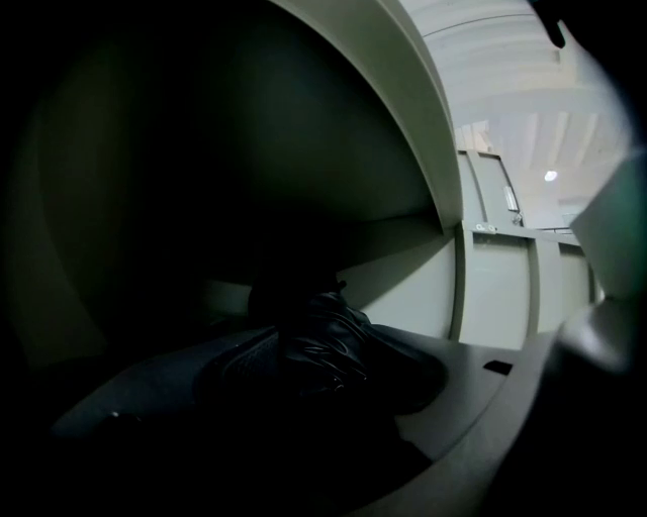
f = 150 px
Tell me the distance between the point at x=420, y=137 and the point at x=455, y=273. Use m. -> 0.137 metres
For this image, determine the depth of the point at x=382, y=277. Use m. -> 0.196 metres
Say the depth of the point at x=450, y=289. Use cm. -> 13.0 centimetres
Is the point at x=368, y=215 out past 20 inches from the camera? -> nope
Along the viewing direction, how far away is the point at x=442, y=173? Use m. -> 0.082 metres
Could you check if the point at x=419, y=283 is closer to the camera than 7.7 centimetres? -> nope
